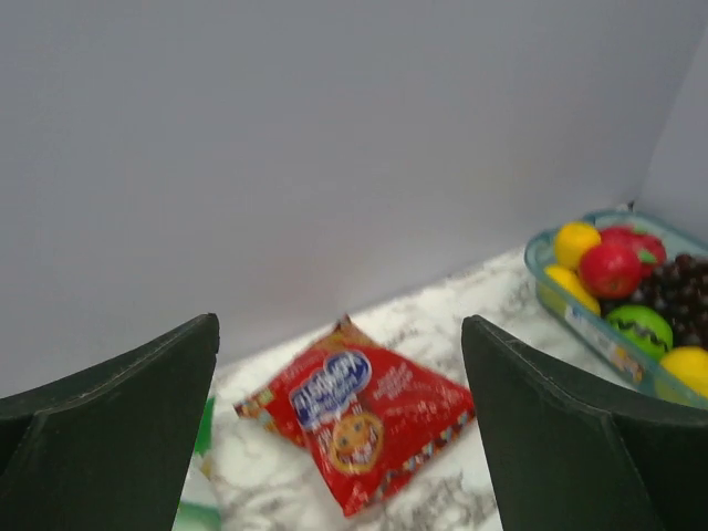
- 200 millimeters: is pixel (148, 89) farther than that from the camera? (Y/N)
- Y.
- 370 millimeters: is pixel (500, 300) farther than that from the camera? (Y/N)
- Y.
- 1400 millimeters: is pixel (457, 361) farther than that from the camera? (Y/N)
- N.
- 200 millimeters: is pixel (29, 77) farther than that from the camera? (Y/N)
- Y.
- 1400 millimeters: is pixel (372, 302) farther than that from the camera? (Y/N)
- N.
